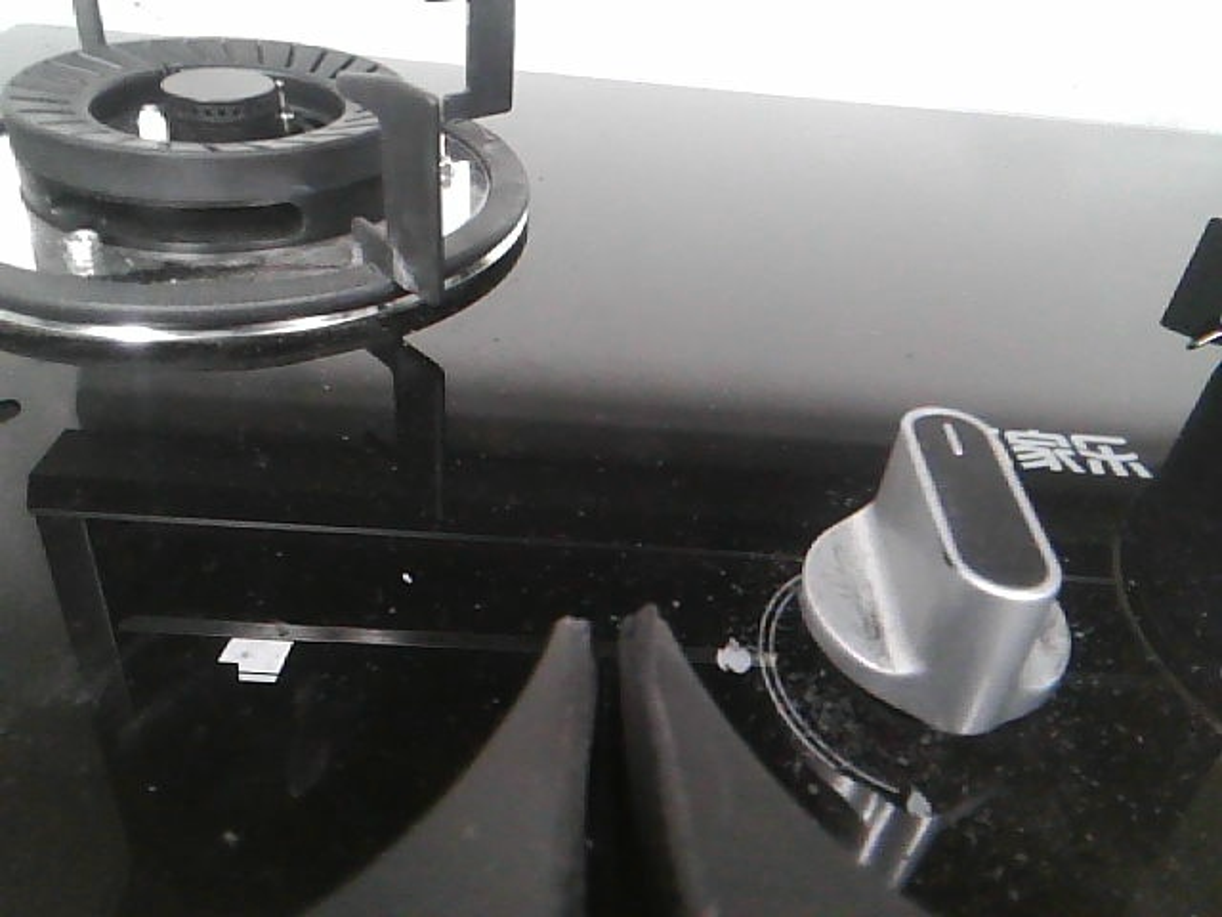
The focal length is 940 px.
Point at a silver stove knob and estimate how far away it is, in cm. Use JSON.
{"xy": [930, 591], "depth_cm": 14.4}
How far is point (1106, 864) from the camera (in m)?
0.146
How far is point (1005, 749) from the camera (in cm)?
16.2
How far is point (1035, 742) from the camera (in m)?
0.164
